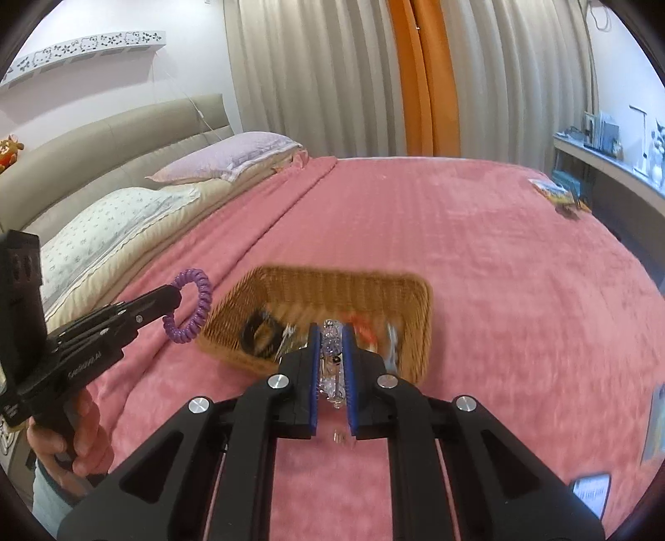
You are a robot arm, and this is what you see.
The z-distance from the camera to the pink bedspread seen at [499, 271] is 40 cm.
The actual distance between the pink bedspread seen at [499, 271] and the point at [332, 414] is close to 37 cm.
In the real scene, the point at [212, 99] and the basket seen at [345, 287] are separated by 168 cm, point to point.
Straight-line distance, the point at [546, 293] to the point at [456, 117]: 171 cm.
